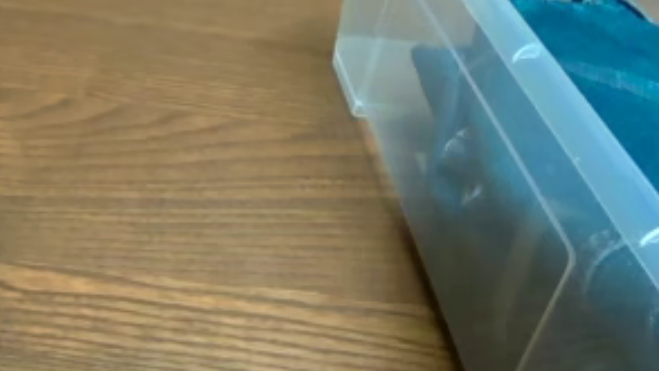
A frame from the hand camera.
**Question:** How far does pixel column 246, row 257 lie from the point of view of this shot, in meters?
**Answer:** 0.326m

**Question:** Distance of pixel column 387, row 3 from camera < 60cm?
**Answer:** yes

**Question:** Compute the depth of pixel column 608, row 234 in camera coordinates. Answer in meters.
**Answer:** 0.207m

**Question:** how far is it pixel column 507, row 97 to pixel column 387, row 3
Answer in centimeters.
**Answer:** 13.3cm

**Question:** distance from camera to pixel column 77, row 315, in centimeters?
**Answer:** 28.0cm

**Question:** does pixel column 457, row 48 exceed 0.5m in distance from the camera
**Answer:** no

